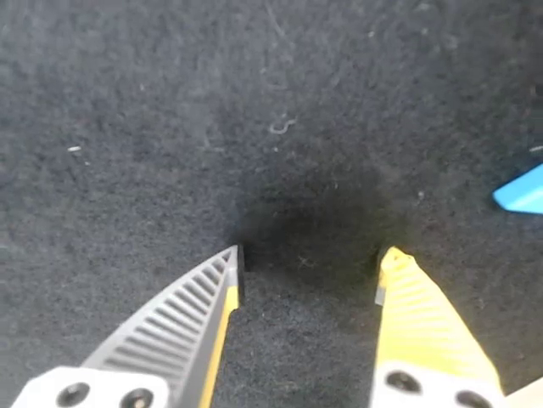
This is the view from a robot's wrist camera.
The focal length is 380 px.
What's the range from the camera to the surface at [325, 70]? 8.3cm
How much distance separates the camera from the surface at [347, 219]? 10.5cm
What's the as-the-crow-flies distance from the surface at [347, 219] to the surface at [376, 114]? 3.0cm
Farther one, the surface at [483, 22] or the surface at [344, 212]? The surface at [344, 212]
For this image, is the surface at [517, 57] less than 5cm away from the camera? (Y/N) N
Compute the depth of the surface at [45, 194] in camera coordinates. 10.5cm
